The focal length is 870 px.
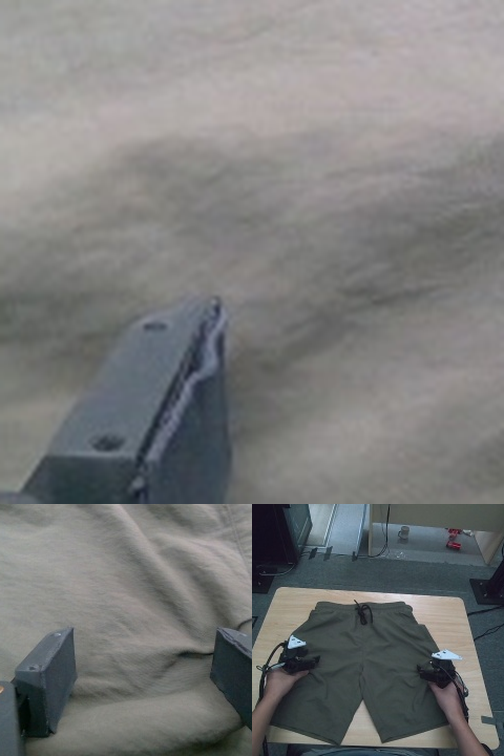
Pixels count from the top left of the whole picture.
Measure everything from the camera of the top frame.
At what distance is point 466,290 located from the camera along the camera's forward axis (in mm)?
128

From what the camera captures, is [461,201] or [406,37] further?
[406,37]

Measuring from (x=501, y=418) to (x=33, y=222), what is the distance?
2.94 inches

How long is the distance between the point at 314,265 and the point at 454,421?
0.116 ft

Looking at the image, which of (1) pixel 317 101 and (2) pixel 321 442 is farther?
(1) pixel 317 101

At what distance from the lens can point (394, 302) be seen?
0.419ft

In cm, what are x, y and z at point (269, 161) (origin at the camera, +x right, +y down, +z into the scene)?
(0.3, -1.4, 13.8)

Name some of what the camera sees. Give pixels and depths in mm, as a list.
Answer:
- cloth (430,205): 131 mm

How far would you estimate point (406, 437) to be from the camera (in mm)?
99

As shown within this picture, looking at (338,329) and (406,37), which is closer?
(338,329)

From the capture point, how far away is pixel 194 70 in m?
0.15

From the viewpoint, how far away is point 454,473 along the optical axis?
9.7cm

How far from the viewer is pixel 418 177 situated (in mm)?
133

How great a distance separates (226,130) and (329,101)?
0.72 inches

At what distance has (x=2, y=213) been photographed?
0.14 metres

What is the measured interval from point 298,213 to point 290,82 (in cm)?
2.9

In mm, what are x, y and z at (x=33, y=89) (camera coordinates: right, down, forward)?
(-36, -27, 154)

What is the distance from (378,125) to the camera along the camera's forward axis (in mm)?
141
